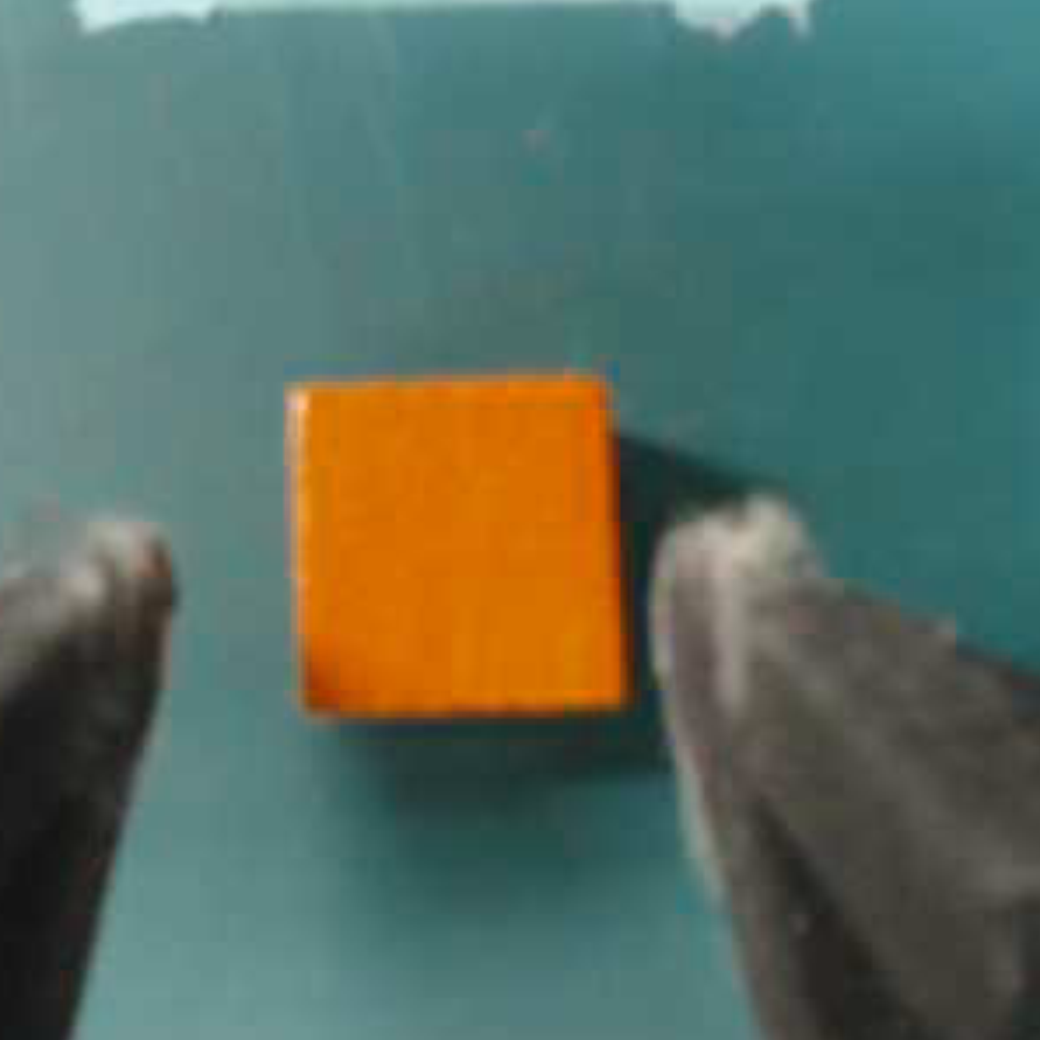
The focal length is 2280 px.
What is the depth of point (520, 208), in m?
0.197
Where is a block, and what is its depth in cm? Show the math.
Position in the image: (453, 544)
Endpoints: (451, 378), (463, 714)
Apparent span = √((463 - 451)² + (714 - 378)²) = 336 px
Physical span ≈ 2.5 cm
Depth = focal length × physical span / apparent span = 2280 × 2.5 / 336 = 17.0 cm
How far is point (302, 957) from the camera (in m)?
0.191
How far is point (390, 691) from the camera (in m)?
0.171
